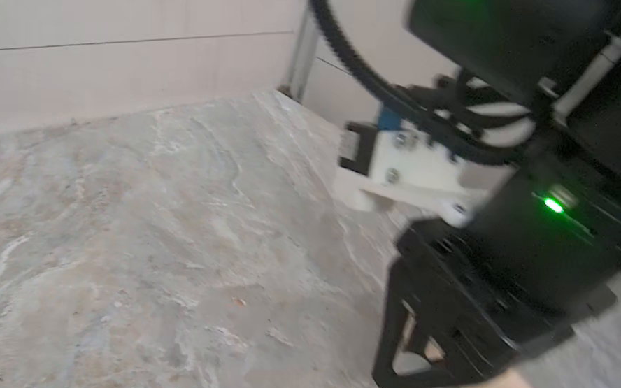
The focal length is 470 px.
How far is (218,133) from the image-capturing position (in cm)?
57.7

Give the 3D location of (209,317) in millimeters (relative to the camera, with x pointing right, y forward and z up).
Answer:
(-77, 334, -87)

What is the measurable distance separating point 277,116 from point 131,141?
225 millimetres

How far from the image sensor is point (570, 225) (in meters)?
0.201

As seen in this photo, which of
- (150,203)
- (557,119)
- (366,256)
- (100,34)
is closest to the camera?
(557,119)

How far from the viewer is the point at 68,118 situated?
533mm

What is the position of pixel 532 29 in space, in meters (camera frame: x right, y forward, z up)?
(0.072, 0.184, 0.051)

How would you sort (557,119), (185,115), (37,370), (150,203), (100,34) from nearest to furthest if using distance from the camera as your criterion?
(557,119)
(37,370)
(150,203)
(100,34)
(185,115)

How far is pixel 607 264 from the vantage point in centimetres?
20.2

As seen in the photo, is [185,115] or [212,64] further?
[212,64]

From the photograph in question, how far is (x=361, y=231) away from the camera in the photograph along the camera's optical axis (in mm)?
485

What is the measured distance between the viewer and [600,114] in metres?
0.193

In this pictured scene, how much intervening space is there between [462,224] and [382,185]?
5.3 centimetres

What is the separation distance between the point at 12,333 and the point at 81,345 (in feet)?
0.150

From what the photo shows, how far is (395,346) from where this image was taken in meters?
0.266

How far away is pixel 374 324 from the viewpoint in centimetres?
38.2

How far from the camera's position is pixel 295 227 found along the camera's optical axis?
18.08 inches

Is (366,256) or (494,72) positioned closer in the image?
(494,72)

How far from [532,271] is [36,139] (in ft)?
1.515

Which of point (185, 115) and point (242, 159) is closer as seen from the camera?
point (242, 159)

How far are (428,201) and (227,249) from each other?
0.193 m

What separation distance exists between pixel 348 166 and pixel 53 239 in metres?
0.243

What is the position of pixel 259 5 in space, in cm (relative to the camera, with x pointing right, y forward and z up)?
(-7.9, 68.2, 24.3)
